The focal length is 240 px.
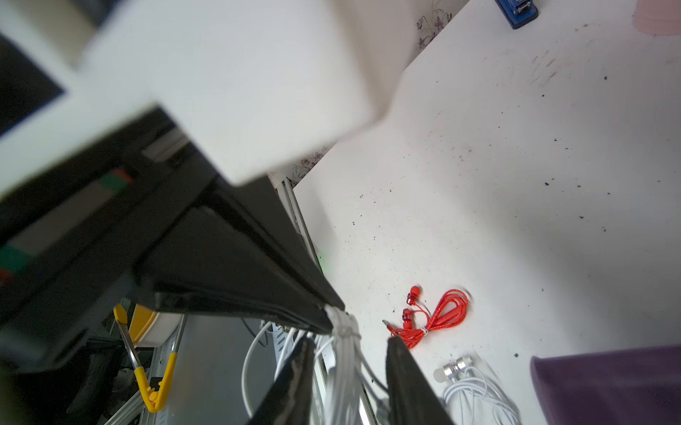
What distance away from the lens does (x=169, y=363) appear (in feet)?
1.845

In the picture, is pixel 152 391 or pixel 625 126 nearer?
pixel 625 126

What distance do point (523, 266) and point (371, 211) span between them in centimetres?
22.7

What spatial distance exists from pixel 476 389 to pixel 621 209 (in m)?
0.216

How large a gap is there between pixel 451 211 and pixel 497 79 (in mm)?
230

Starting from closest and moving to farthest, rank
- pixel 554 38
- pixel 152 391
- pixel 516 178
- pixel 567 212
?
1. pixel 567 212
2. pixel 516 178
3. pixel 554 38
4. pixel 152 391

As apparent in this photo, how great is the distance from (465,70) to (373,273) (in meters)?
0.381

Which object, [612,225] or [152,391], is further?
[152,391]

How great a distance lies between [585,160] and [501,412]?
0.263m

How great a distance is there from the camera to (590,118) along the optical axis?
0.920 ft

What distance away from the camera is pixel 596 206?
0.242 m

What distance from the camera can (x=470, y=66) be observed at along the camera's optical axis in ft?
1.420

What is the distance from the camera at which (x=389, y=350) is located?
0.288 ft

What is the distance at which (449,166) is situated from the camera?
1.212 ft

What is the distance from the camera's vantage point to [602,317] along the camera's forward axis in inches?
8.14

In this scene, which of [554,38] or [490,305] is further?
[554,38]

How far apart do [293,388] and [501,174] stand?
0.347 meters

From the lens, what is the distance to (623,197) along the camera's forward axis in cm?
23.2

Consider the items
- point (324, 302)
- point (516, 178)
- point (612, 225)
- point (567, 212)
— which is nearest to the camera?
point (324, 302)

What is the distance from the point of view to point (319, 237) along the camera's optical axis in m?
0.478

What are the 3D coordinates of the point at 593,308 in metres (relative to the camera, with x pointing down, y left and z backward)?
(0.080, -0.226, -0.213)

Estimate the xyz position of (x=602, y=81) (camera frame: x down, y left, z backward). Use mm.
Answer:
(-149, -320, -289)

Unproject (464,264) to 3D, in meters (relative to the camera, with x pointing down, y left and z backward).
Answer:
(0.059, -0.152, -0.294)
